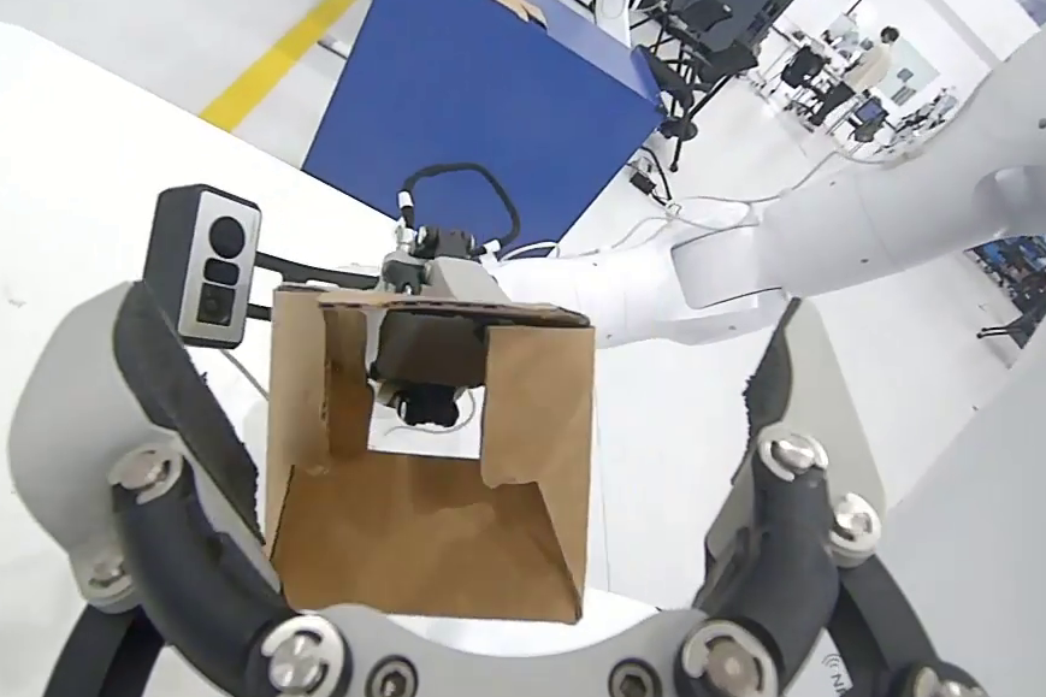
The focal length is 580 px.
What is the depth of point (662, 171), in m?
3.219
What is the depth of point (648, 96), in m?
1.195
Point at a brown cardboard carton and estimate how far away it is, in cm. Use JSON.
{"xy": [405, 535], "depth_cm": 14.7}
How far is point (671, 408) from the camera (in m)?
1.981
